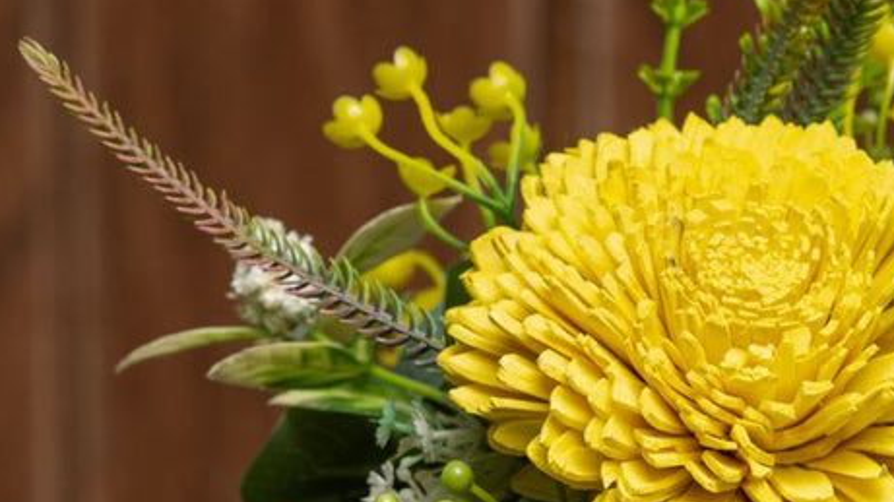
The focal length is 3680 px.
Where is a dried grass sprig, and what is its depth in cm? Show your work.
Position in the image: (241, 223)
Edges: (18, 53), (433, 353)
Apparent span = √((433 - 18)² + (353 - 53)²) = 512 px
Real span ≈ 9.3 cm
Distance from the camera = focal length × real span / apparent span = 3680 × 9.3 / 512 = 66.8 cm
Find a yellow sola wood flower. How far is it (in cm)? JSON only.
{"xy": [730, 357], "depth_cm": 63.2}
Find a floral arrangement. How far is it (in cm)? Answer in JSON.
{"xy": [821, 499], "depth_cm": 63.0}
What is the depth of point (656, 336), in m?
0.638
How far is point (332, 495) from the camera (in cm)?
73.9
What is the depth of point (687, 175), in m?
0.657
